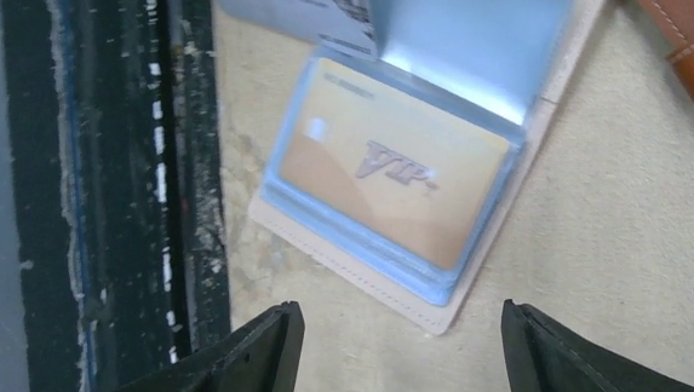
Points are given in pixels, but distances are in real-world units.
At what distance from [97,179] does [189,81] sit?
77mm

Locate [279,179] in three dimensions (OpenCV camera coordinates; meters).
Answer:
(-0.028, -0.007, 0.230)

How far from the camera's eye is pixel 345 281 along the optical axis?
23.2 cm

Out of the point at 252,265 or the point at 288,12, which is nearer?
the point at 288,12

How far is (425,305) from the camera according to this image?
20.9 centimetres

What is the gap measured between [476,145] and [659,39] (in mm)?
71

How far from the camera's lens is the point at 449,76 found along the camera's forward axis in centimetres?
19.4

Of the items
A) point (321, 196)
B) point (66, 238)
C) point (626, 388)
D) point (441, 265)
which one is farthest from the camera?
point (66, 238)

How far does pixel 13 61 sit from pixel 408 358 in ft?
0.896

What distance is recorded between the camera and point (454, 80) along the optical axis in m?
0.193

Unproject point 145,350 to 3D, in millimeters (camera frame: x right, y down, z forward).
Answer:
(-105, 82, 291)

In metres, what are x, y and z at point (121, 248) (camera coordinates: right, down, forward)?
(-0.117, 0.028, 0.292)

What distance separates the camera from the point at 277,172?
0.230m

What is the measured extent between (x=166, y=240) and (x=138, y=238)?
1.8 cm

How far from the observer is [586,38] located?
17.5cm

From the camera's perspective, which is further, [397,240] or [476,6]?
[397,240]

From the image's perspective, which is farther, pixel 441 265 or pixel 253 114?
pixel 253 114

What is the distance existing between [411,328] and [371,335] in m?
0.020

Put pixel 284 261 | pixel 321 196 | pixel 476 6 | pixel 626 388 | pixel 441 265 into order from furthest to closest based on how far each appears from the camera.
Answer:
pixel 284 261 → pixel 321 196 → pixel 441 265 → pixel 476 6 → pixel 626 388

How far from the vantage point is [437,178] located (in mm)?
194

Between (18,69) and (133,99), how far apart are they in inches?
3.37

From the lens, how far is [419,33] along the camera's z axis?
0.196m

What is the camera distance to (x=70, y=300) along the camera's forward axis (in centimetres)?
31.0
